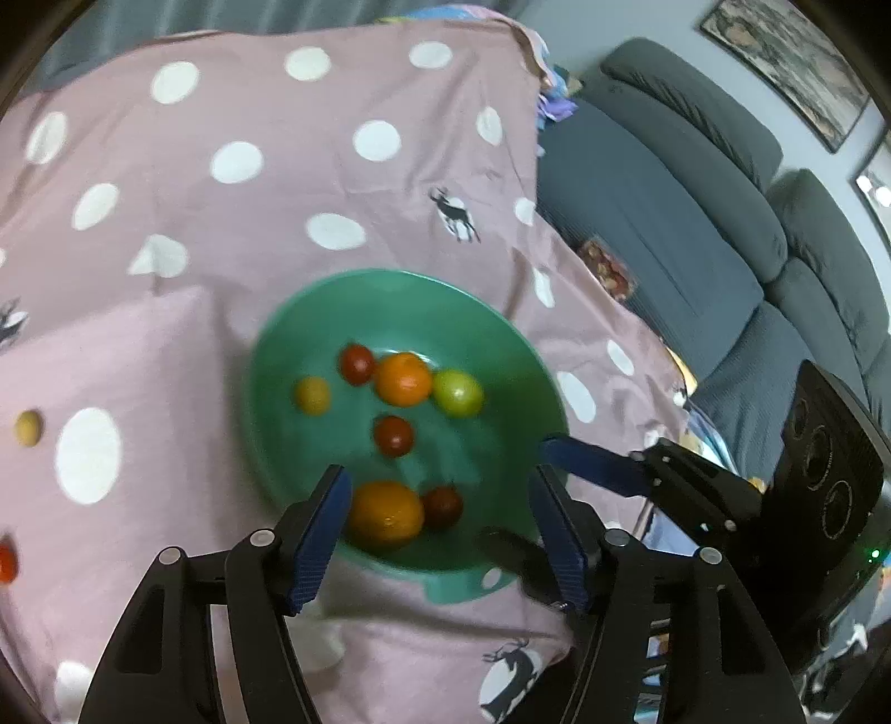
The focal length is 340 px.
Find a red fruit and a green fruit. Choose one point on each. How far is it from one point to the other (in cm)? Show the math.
Red fruit: pixel (357, 360), depth ≈ 25.6 cm
Green fruit: pixel (459, 395), depth ≈ 26.8 cm
Difference in the image plane ≈ 8.3 cm
Depth difference = 26.8 − 25.6 = 1.2 cm
Distance = √(difference in the image plane² + depth difference²) = √(8.3² + 1.2²) = 8.4 cm
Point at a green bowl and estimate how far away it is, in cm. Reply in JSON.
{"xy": [382, 310], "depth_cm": 26.0}
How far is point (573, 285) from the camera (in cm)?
57.4
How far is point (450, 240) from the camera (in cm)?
44.3
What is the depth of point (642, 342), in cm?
55.1
